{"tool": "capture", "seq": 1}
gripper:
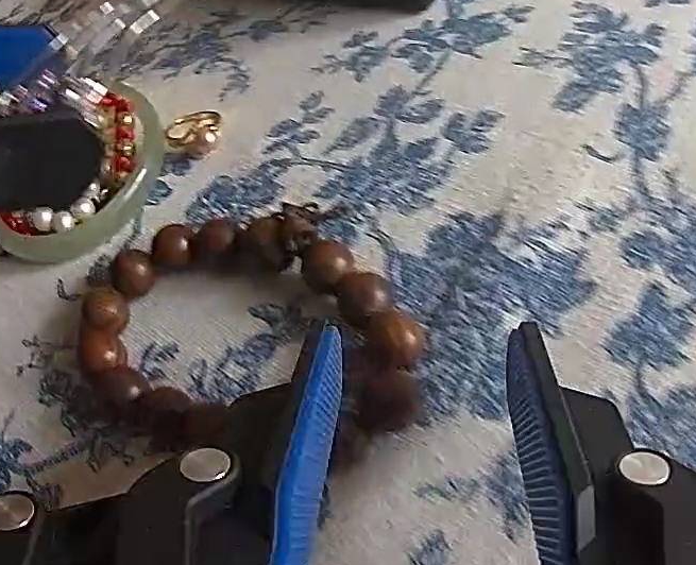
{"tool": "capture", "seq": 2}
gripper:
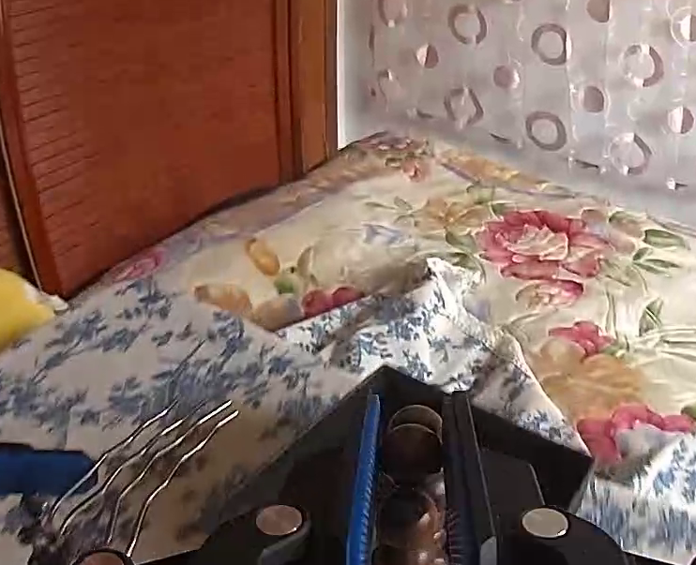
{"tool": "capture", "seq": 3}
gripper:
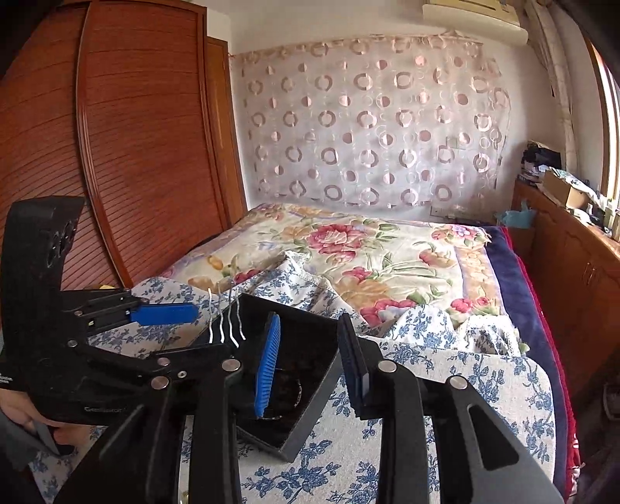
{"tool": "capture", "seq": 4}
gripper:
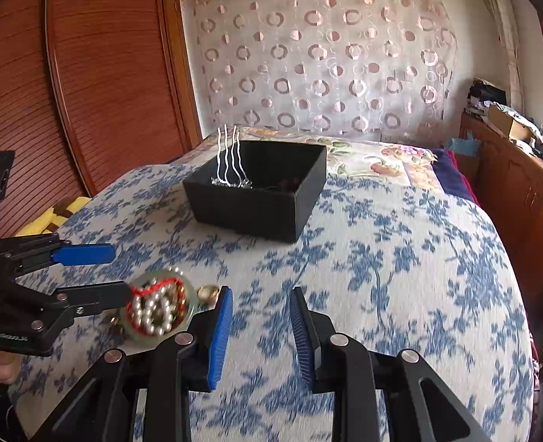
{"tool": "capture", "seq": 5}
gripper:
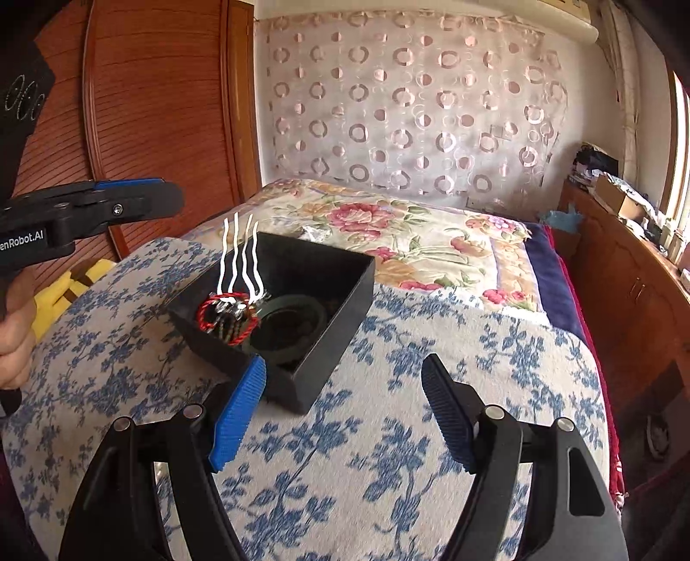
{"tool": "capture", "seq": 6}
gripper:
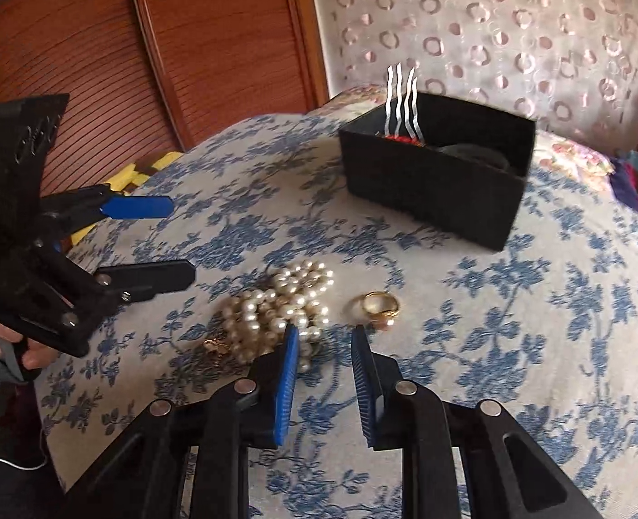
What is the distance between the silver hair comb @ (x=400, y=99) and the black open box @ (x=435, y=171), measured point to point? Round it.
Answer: 11 cm
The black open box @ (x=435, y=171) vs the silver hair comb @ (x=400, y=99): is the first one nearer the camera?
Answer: yes
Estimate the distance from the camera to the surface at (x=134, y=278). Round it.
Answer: 11 cm
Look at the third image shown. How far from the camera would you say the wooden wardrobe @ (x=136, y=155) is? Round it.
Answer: 72 cm
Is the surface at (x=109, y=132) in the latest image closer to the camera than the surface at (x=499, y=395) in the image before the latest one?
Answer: no
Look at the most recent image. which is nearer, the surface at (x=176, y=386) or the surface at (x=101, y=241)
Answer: the surface at (x=176, y=386)
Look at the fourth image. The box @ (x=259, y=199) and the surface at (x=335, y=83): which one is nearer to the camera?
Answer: the box @ (x=259, y=199)
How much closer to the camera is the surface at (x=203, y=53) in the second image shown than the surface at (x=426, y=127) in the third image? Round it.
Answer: 33 cm
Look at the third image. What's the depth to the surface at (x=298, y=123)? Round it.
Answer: 177 cm
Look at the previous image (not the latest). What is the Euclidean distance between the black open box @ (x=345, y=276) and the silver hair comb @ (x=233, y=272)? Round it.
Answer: 10 cm
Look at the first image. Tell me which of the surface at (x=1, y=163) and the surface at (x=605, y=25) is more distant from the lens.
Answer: the surface at (x=605, y=25)
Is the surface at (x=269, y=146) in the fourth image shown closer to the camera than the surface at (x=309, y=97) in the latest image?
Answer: yes
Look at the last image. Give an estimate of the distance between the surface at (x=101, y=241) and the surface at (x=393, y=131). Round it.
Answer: 33 cm
